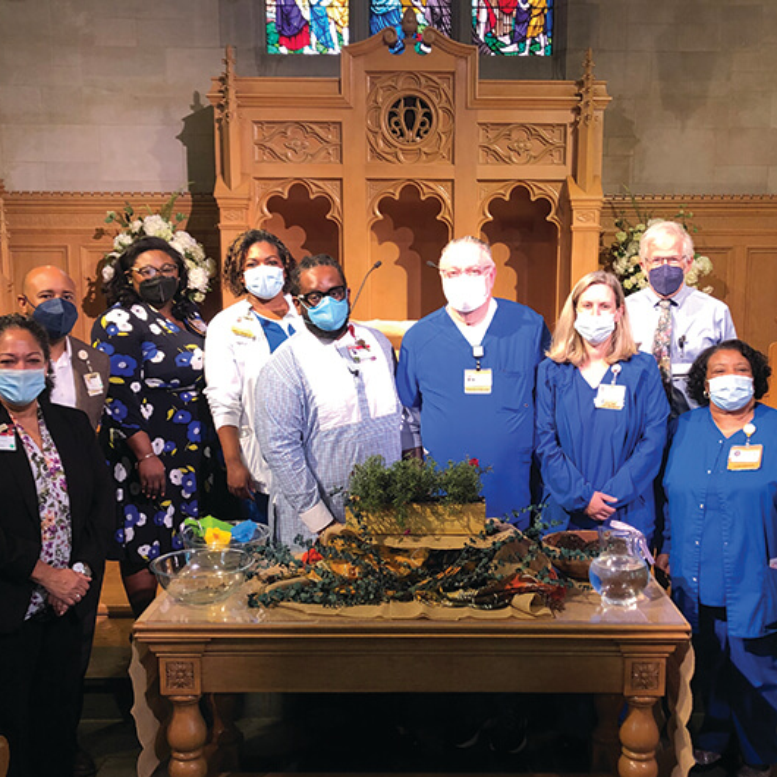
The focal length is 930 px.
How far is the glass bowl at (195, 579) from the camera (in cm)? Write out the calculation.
Opposite edges: (150, 567), (252, 563)
True size ≈ 28.5 cm
Size in pixels = √((252 − 150)² + (567 − 563)²) = 102 px
Depth = focal length × true size / size in pixels = 930 × 28.5 / 102 = 259.9 cm
